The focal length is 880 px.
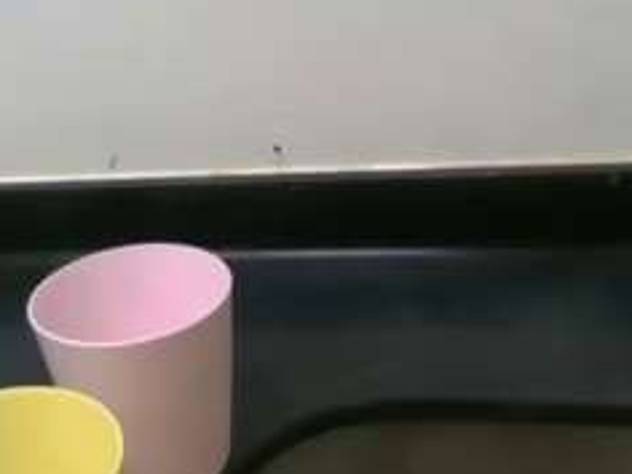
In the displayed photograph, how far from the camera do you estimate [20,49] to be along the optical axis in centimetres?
50.0

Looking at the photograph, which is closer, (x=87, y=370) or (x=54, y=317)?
(x=87, y=370)

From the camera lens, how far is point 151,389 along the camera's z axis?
0.30 meters

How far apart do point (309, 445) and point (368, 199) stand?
0.18 meters

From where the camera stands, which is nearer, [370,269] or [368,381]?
[368,381]

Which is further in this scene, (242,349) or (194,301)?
(242,349)

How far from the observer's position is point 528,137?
1.650ft

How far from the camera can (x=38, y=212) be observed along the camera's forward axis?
1.705ft

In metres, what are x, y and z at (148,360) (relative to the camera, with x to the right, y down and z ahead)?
(-0.058, 0.042, 0.297)

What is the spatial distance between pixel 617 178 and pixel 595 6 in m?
0.09

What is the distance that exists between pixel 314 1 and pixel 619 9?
15.6cm

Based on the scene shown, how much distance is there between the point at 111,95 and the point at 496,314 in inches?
9.86

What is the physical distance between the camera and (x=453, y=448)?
0.36 meters

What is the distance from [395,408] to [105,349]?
141 mm

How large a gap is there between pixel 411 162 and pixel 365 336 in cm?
13.0

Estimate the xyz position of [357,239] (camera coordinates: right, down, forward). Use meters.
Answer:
(0.022, 0.002, 0.507)

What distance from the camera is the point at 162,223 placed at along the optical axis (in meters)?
0.52

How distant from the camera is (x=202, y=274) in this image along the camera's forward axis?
0.34m

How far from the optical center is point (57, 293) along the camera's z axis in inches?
13.06

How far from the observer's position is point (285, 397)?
384 mm

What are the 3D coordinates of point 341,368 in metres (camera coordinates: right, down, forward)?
(0.010, 0.060, 0.403)

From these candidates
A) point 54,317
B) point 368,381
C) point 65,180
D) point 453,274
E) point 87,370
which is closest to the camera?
point 87,370

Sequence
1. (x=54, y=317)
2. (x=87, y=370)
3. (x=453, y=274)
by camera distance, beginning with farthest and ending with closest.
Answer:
(x=453, y=274), (x=54, y=317), (x=87, y=370)
